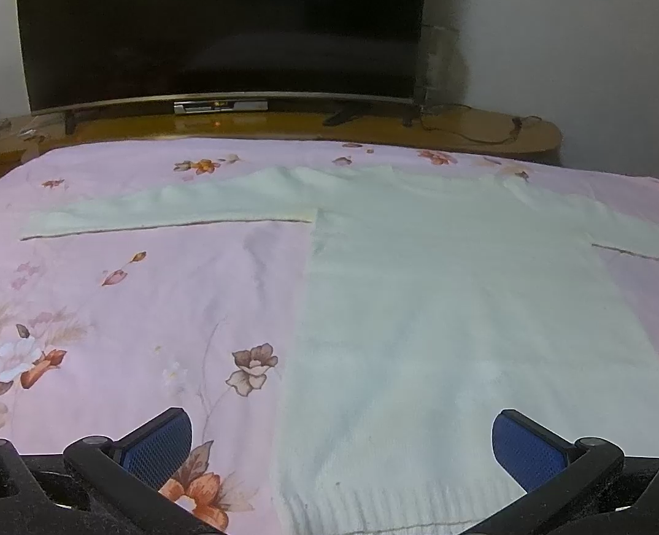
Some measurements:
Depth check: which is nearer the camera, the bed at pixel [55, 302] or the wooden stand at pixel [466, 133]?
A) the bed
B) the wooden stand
A)
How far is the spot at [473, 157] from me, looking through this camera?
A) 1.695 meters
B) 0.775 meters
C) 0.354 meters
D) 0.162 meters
B)
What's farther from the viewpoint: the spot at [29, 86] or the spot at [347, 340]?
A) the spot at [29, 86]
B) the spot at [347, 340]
A)
